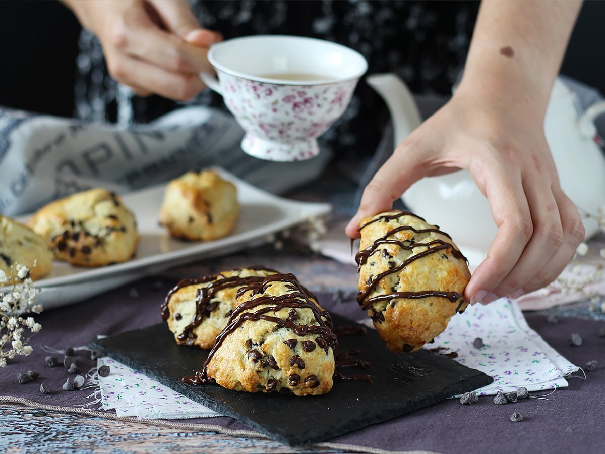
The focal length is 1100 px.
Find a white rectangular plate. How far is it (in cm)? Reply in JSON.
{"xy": [169, 248], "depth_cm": 75.2}
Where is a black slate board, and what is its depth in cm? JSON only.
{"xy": [306, 411], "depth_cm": 53.1}
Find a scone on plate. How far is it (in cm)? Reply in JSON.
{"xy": [274, 342], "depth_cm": 54.0}
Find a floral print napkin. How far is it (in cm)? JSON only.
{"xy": [504, 348], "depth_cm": 61.1}
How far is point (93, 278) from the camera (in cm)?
68.1
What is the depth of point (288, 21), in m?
0.881
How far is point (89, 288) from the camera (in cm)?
67.3
